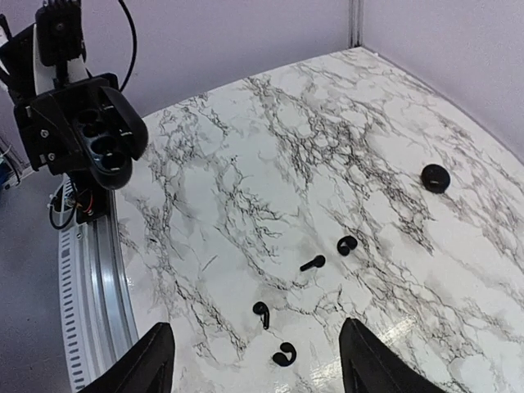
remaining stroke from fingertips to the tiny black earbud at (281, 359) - 0.100 metres
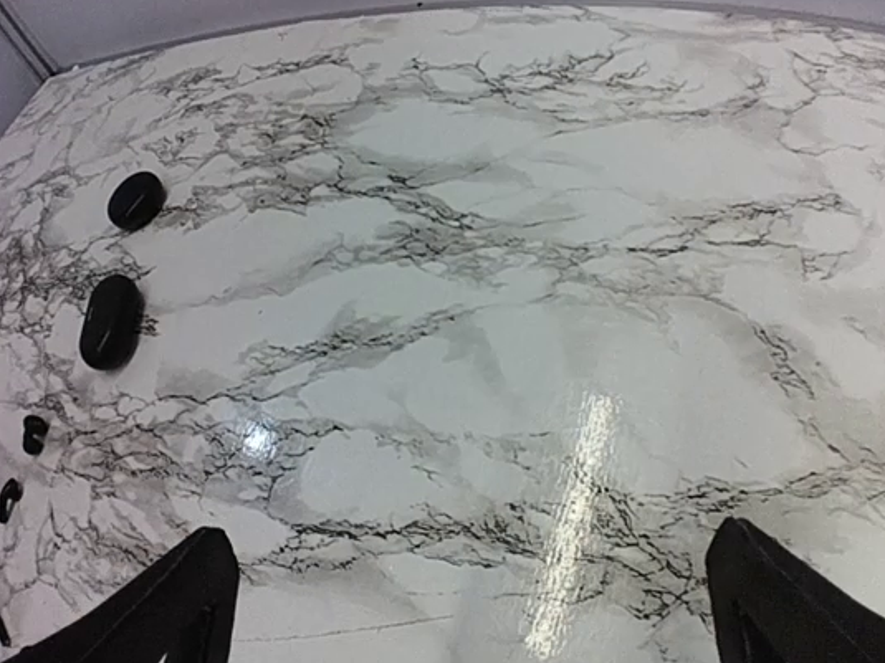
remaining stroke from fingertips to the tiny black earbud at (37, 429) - 0.157 metres
